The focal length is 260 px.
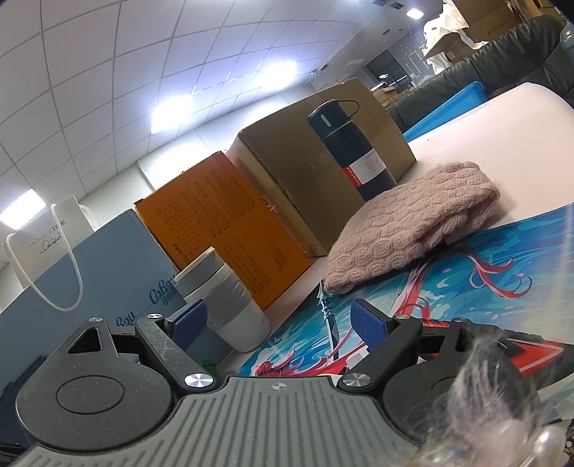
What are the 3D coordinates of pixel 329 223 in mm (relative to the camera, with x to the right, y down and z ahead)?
(96, -27, 480)

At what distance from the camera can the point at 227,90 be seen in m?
3.685

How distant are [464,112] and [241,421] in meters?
1.105

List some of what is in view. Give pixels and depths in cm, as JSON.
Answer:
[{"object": "printed desk mat", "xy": [466, 273], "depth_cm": 18.7}, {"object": "pink knit hat", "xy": [413, 230], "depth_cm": 24.2}, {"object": "grey-and-white cup", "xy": [226, 298], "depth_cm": 33.2}]

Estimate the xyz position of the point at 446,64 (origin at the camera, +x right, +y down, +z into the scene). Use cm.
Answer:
(106.9, -109.9, 116.8)

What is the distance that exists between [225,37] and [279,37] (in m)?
1.039

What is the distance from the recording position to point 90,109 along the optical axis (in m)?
1.881

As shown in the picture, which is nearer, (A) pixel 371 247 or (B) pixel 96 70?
(A) pixel 371 247

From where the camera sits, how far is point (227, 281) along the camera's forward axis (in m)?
0.339

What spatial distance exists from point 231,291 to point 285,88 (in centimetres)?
578.2

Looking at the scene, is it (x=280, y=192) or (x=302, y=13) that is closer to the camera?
(x=280, y=192)

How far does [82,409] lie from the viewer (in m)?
0.037

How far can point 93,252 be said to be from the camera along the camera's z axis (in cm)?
31.7

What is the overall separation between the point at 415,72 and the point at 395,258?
7017mm

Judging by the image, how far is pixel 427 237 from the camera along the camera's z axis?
238 mm

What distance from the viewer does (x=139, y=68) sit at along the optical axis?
6.248 ft

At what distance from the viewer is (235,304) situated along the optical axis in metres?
0.337

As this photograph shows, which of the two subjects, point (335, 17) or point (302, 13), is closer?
point (302, 13)
